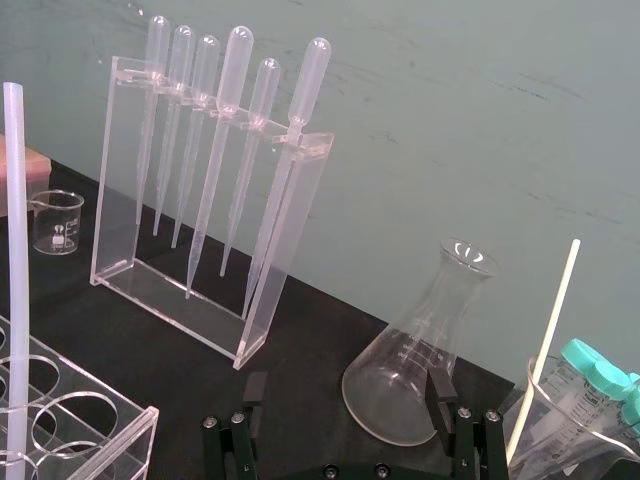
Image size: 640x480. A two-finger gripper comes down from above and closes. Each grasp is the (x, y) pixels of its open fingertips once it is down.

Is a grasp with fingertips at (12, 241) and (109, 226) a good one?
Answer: Yes

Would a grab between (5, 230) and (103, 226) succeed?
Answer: Yes

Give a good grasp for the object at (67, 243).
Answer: [[16, 225], [94, 228]]

